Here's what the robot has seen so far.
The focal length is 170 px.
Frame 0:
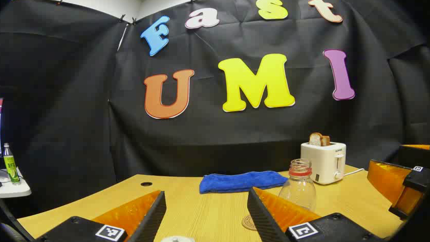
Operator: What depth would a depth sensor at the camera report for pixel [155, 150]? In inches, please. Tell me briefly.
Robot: The depth of pixel [155, 150] is 31.3 in.
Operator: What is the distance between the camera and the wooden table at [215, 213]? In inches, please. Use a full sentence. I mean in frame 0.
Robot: Seen from the camera, the wooden table at [215, 213] lies at a depth of 14.7 in.
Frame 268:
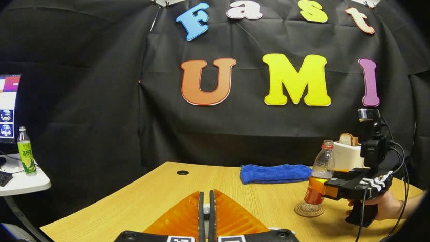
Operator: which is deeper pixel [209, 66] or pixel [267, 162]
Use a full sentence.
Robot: Between pixel [209, 66] and pixel [267, 162], the one lying at greater depth is pixel [209, 66].
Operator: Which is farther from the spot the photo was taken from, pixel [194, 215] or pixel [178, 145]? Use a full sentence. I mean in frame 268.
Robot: Checking pixel [194, 215] against pixel [178, 145], the farther from the camera turns out to be pixel [178, 145].
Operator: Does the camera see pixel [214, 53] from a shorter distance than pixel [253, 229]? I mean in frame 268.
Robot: no
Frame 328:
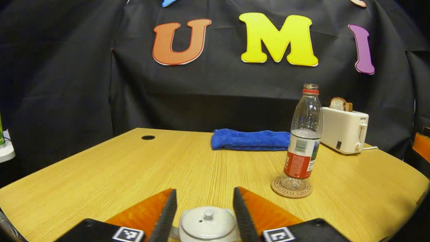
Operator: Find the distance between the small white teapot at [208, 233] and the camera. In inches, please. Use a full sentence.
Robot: Along the camera's viewing axis, the small white teapot at [208, 233] is 3.8 in out.
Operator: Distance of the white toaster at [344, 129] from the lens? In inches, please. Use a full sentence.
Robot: The camera sees the white toaster at [344, 129] at a depth of 16.1 in.
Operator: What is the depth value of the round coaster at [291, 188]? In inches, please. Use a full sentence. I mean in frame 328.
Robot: The camera's distance to the round coaster at [291, 188] comes out to 10.1 in.
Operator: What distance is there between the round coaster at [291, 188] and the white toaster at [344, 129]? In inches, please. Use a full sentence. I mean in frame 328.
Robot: The white toaster at [344, 129] lies at a distance from the round coaster at [291, 188] of about 13.5 in.
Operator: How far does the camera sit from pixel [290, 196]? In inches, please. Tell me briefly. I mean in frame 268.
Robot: From the lens, pixel [290, 196] is about 16.6 in away.
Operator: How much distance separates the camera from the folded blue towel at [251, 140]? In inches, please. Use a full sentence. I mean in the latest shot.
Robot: Measured from the camera, the folded blue towel at [251, 140] is 19.8 in away.
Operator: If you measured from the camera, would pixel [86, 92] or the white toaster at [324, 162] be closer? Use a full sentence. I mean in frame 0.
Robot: Looking at pixel [86, 92] and the white toaster at [324, 162], the camera sits closer to the white toaster at [324, 162].
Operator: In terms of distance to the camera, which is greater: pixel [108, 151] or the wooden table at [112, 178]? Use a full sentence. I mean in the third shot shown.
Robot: Of the pair pixel [108, 151] and the wooden table at [112, 178], the one farther out is pixel [108, 151].
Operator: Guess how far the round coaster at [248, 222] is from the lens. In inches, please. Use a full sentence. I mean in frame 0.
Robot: The round coaster at [248, 222] is at a depth of 12.2 in.
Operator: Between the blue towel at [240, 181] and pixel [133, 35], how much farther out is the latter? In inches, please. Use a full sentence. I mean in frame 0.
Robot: With the blue towel at [240, 181] set to zero depth, pixel [133, 35] sits at 19.0 in.
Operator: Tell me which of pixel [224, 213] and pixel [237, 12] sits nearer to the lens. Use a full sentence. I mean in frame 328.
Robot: Comparing pixel [224, 213] and pixel [237, 12], the smaller distance from the camera belongs to pixel [224, 213].
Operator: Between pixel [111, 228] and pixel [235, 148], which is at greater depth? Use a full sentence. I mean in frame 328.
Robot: Comparing how far pixel [111, 228] and pixel [235, 148] are from the camera, the farther is pixel [235, 148].
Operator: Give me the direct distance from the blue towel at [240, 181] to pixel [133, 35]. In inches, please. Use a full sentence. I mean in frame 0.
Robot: The Euclidean distance from the blue towel at [240, 181] to pixel [133, 35] measures 55.5 in.
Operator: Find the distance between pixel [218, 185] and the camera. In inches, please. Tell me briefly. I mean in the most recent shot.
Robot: Looking through the camera, pixel [218, 185] is about 11.3 in away.
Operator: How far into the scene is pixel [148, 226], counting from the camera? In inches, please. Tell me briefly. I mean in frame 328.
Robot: Pixel [148, 226] appears at a camera distance of 2.9 in.
